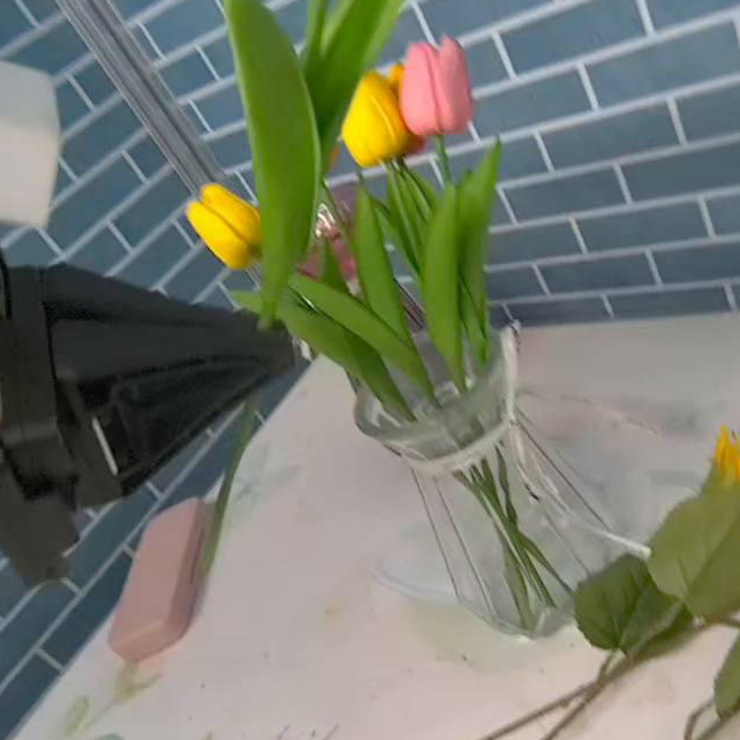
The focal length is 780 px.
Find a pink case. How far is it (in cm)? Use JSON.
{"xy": [156, 580], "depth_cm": 71.6}
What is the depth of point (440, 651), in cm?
54.3
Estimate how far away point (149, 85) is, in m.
0.822
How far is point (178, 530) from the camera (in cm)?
75.6
